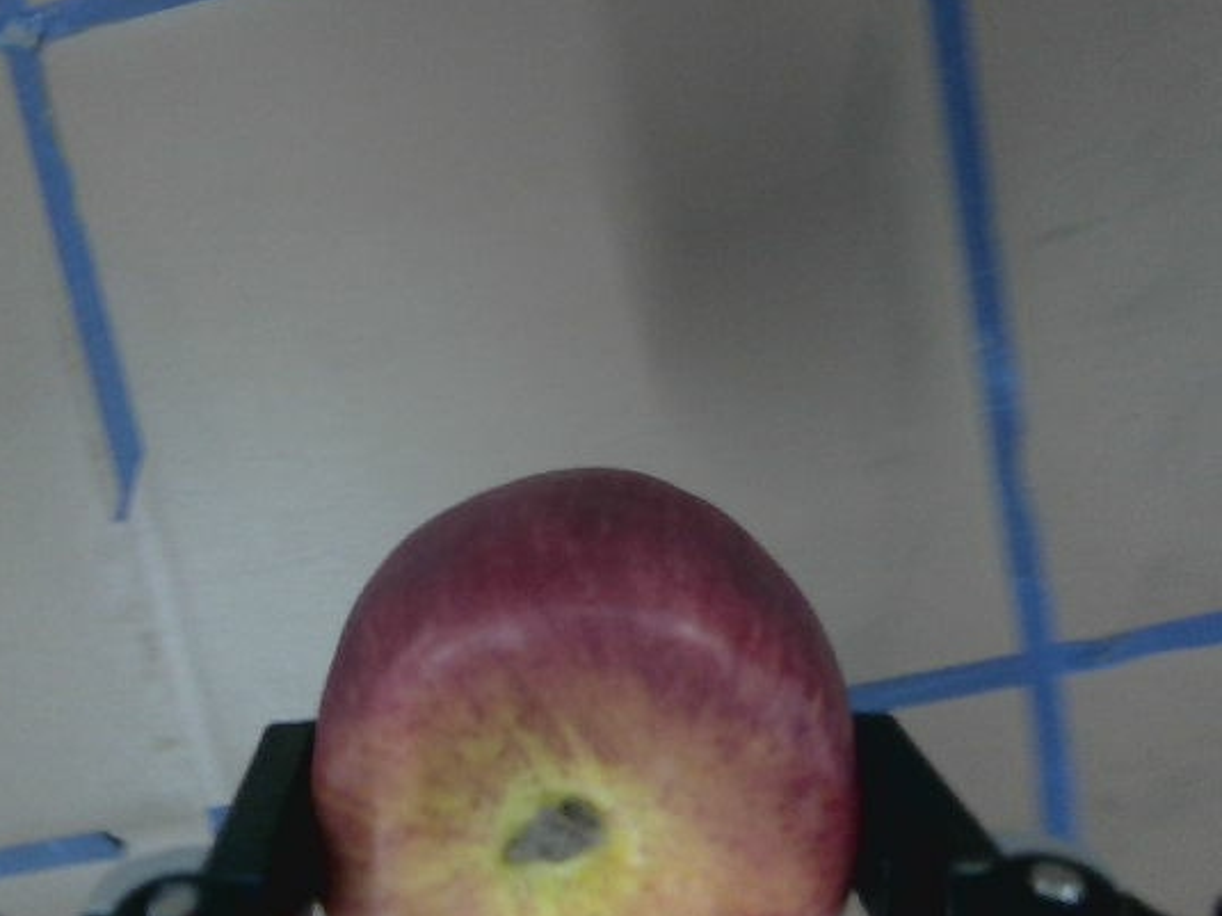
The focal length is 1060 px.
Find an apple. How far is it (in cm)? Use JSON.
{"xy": [585, 718], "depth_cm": 12.8}
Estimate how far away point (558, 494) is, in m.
0.149
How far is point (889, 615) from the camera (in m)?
0.329
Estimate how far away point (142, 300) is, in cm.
32.0
